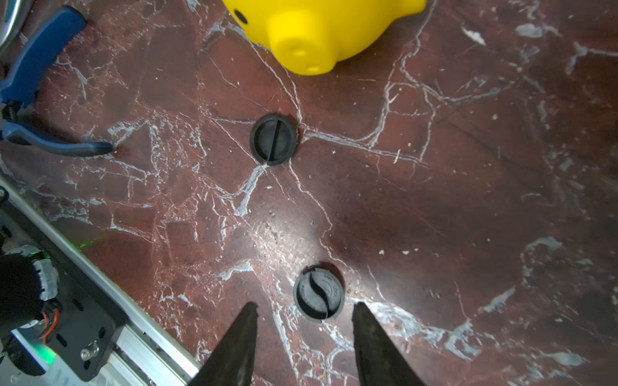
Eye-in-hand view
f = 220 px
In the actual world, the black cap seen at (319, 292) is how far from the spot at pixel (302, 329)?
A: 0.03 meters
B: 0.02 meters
A
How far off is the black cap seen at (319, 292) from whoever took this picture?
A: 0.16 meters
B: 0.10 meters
A
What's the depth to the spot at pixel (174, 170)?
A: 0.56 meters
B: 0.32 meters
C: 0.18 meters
C
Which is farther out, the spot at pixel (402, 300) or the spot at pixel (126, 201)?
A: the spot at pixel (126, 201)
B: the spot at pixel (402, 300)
A
